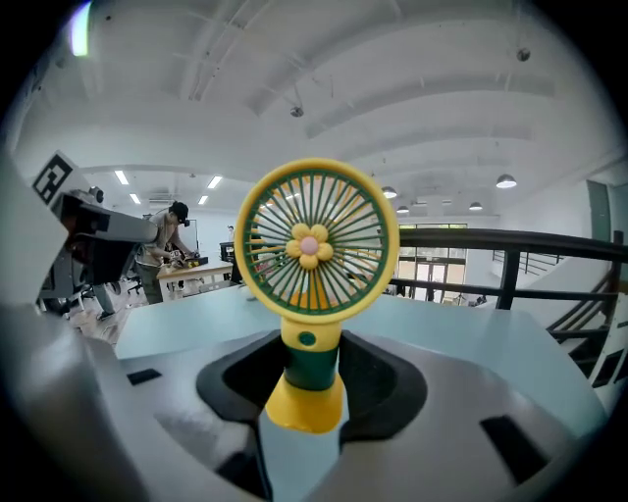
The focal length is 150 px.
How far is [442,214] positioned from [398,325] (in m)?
5.710

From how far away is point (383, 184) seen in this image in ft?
15.514

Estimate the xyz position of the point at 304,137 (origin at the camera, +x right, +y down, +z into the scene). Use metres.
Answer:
(-0.213, -2.808, 2.972)

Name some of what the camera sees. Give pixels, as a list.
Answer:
- upright fan [317,245]

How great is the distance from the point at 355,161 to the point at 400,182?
1887mm

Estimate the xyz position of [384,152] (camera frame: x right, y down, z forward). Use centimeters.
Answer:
(187.2, -275.0, 325.2)

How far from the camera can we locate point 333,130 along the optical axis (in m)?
2.797

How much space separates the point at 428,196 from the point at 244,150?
556.2 cm

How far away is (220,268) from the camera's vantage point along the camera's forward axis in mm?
1395

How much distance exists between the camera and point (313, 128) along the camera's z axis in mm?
2723

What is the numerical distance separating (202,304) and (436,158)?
5.276 metres

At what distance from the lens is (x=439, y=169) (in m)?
3.225

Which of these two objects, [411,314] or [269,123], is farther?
[269,123]

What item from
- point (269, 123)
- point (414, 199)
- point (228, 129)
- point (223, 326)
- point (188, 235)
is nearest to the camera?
point (223, 326)

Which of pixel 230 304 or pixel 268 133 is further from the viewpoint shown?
pixel 268 133

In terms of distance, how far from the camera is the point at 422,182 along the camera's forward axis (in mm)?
4058

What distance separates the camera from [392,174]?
4.067 meters

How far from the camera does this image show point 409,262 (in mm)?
5788
